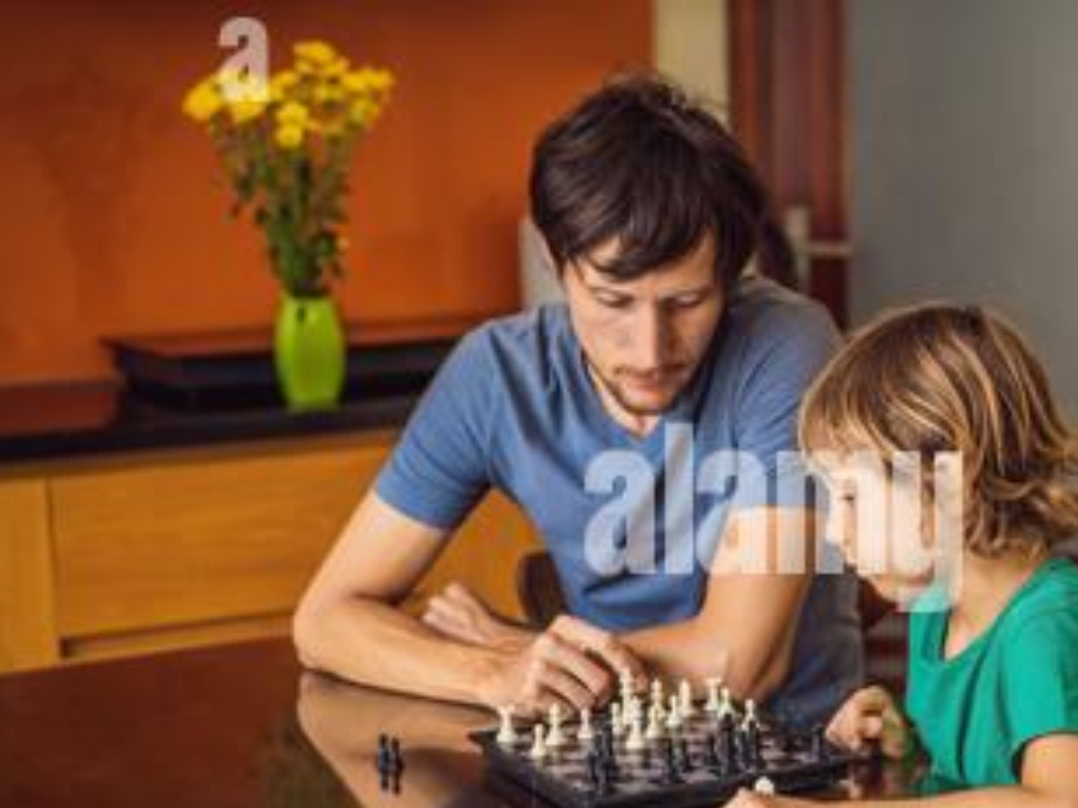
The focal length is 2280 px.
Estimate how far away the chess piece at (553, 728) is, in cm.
175.6
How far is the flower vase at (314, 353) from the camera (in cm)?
343.0
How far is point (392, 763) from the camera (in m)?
1.782
